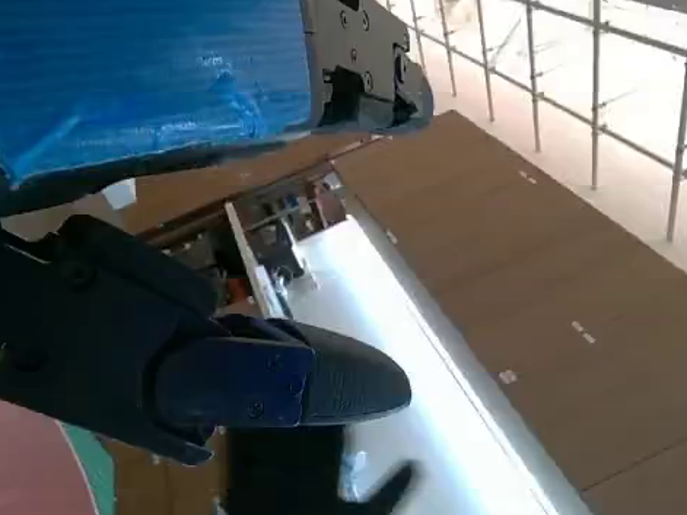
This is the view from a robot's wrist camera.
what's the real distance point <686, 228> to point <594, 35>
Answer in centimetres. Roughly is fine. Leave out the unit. 116
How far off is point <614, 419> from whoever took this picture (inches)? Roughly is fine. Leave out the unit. 78
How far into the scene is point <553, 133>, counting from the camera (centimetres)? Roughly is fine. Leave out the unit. 362
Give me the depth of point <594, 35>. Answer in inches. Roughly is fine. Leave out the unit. 124
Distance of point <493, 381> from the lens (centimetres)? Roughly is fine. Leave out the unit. 223
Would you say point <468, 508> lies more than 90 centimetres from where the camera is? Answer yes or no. Yes.
